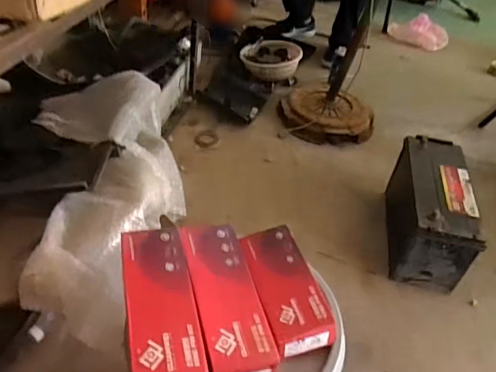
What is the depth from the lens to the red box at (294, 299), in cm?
65.7
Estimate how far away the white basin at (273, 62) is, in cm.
188.3
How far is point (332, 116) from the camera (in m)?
1.70
